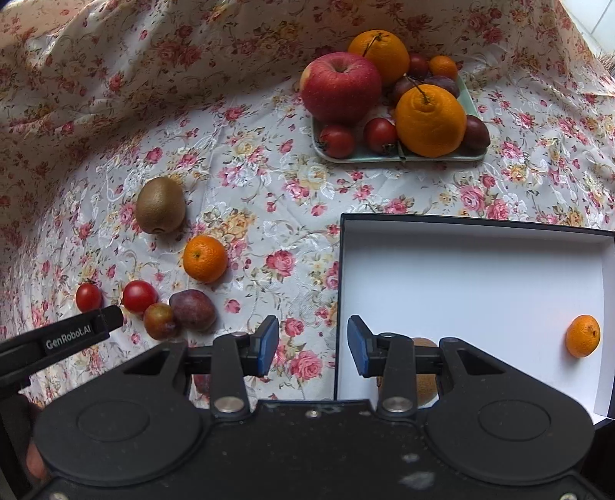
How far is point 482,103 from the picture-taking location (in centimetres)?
28.4

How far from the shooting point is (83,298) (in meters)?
0.240

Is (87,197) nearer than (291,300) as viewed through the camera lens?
No

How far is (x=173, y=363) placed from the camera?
0.236 feet

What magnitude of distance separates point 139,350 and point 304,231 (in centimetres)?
21.4

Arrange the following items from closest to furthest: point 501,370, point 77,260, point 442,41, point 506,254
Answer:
point 501,370 → point 506,254 → point 442,41 → point 77,260

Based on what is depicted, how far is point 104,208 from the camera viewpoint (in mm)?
295

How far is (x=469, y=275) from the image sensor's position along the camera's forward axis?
23.6cm

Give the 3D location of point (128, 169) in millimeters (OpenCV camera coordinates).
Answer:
(-242, -108, 304)

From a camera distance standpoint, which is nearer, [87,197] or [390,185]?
[390,185]

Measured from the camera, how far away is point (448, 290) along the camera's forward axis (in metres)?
0.235

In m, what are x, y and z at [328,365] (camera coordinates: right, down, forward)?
(0.011, 0.097, 0.233)

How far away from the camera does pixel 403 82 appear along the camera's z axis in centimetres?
25.8

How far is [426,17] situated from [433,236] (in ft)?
0.857

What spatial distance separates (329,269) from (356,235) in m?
0.038

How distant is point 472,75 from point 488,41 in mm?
59

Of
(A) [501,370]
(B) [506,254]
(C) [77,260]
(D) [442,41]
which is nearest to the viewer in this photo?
(A) [501,370]

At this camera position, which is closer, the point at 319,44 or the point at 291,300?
the point at 291,300

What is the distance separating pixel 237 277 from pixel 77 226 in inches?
10.33

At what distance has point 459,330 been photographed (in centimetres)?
22.7

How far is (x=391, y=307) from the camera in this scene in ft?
0.781

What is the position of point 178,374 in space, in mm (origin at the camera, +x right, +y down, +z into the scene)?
(-39, 34, 69)

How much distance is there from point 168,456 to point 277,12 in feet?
1.144
